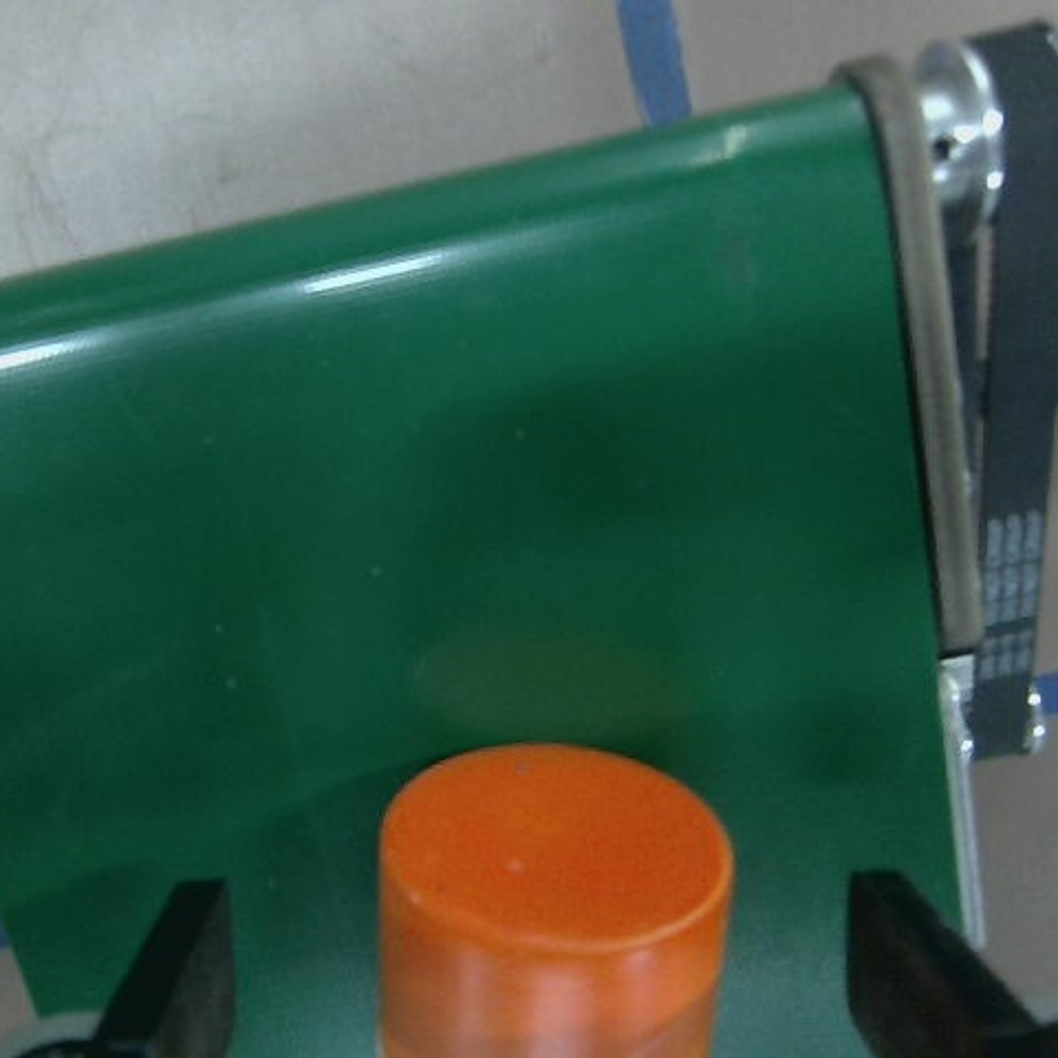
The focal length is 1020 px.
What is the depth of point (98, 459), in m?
0.144
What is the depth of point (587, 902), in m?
0.129
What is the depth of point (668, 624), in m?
0.149
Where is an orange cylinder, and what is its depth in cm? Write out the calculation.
Position in the image: (556, 904)
Edges: (380, 901), (730, 901)
Size in pixels = 730 − 380 = 350 px
Actual size ≈ 4.6 cm
Depth = focal length × actual size ÷ size in pixels = 1020 × 4.6 ÷ 350 = 13.4 cm
